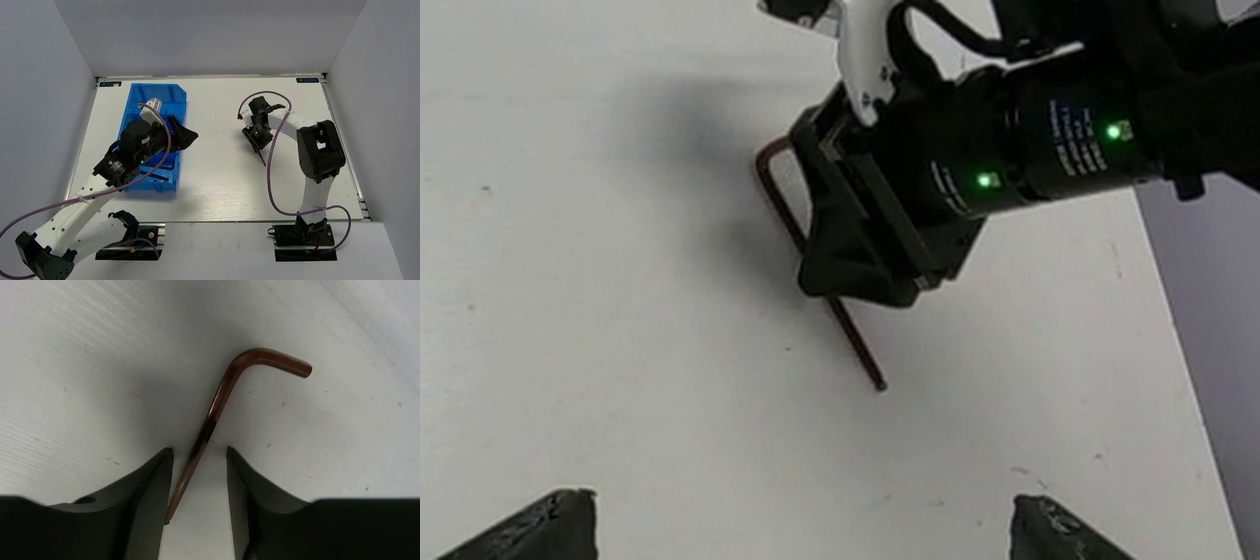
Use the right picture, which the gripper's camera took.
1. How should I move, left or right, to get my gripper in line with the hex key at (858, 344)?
right
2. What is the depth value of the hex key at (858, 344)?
around 53.0 centimetres
